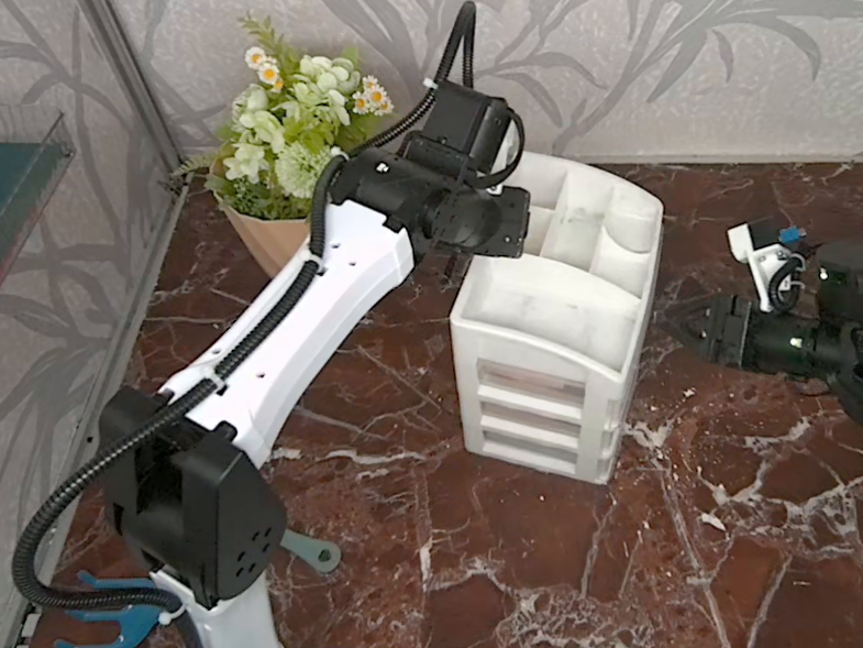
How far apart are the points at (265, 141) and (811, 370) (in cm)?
58.6
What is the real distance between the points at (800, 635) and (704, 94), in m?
0.71
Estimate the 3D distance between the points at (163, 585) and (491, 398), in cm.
37.5
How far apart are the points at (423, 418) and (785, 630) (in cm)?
44.9
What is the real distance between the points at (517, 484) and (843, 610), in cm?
36.2
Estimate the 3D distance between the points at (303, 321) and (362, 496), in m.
0.47
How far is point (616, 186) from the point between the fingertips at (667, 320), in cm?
15.5
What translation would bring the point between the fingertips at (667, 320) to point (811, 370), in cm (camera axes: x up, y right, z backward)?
-3.3, 11.0, 10.5
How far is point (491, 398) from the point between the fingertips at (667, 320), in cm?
19.8
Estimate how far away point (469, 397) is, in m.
0.84
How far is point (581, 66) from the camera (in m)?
1.14
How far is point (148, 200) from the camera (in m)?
1.22
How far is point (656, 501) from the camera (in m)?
0.90
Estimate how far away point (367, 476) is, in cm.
91.8
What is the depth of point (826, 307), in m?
0.69
